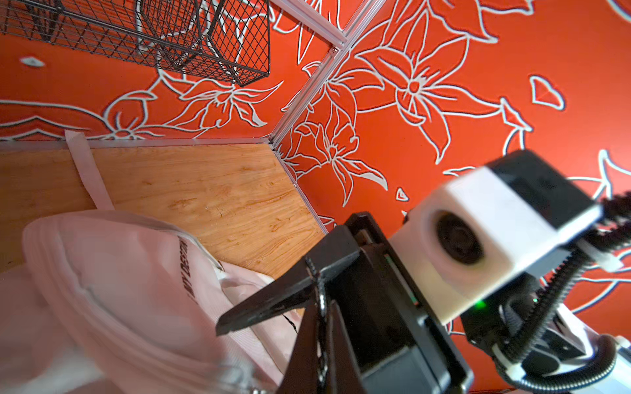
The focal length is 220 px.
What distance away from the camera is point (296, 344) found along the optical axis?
7.1cm

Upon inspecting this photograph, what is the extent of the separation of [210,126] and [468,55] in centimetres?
68.0

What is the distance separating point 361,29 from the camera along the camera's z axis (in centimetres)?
63.3

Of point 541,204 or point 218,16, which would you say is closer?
point 541,204

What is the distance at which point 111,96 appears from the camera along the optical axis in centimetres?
41.0

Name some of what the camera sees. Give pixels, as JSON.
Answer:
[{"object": "black zip cord", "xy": [321, 300]}]

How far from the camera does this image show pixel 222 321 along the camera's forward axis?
0.345ft

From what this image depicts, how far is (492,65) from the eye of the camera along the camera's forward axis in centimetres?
50.3

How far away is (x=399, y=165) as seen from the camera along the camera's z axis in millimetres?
650

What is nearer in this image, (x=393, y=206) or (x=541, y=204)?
(x=541, y=204)

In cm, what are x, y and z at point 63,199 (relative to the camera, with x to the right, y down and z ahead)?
(-41.4, 1.3, 35.7)

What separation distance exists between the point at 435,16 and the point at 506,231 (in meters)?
0.670

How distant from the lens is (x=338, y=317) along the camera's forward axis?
3.17 inches

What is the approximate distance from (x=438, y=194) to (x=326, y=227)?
0.756 meters

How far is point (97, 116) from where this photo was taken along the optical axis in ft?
1.383

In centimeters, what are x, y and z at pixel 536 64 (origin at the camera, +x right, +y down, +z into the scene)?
(45.9, -25.0, 46.6)

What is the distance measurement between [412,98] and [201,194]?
589 mm

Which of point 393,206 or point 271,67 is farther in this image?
point 393,206
